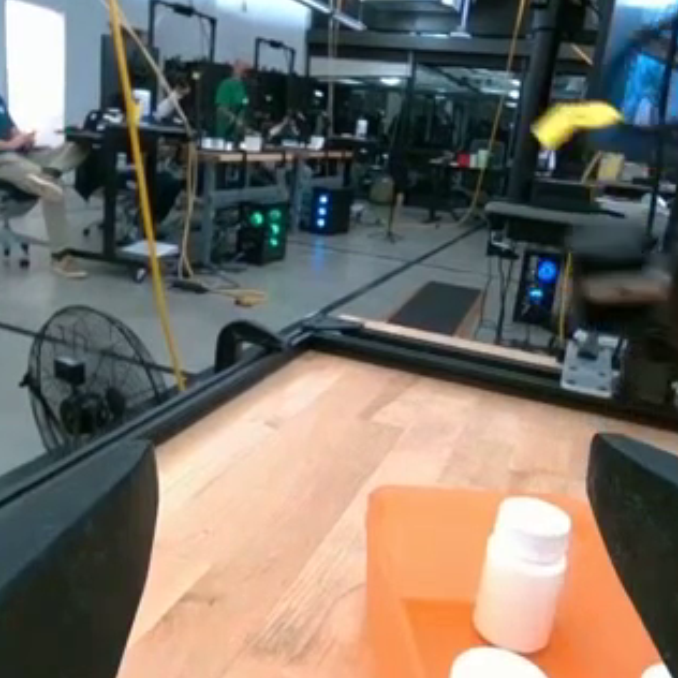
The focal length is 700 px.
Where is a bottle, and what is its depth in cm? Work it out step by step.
Position in the image: (528, 541)
Endpoints: (483, 566), (562, 583)
Size in the image = sqrt((562 - 483)**2 + (583 - 566)**2) = 81 px
True size ~ 3.9 cm
Distance = focal length * true size / size in the image = 700 * 3.9 / 81 = 33.7 cm
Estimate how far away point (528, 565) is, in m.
0.343
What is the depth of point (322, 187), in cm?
537.8
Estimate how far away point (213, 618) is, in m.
0.363
